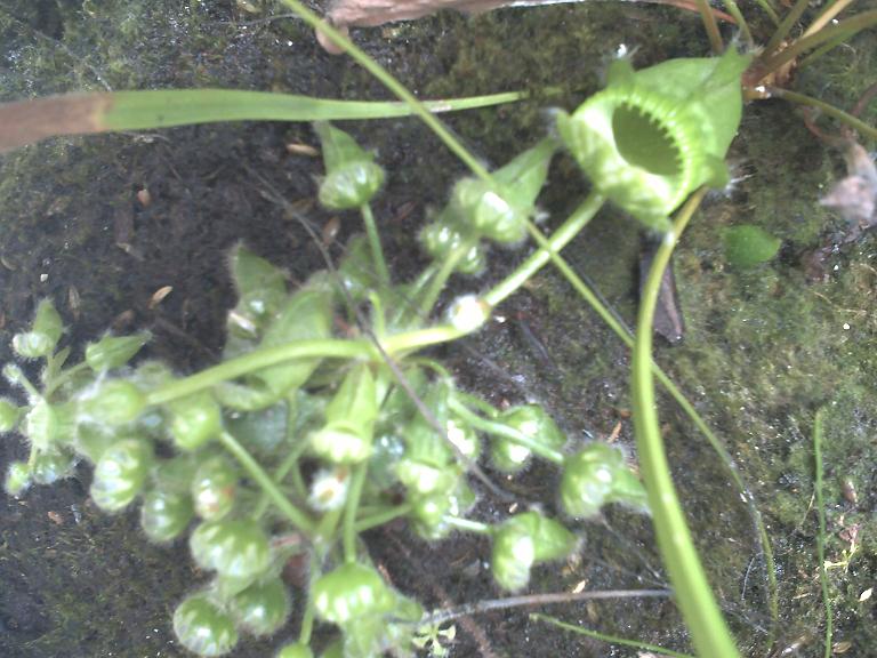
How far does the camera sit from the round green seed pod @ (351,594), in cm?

7.7

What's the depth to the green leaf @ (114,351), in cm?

9.1

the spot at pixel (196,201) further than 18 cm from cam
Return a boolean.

False

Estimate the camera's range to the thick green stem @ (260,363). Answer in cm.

7.6

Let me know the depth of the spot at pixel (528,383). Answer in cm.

10.3

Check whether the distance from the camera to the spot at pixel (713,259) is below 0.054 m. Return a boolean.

False

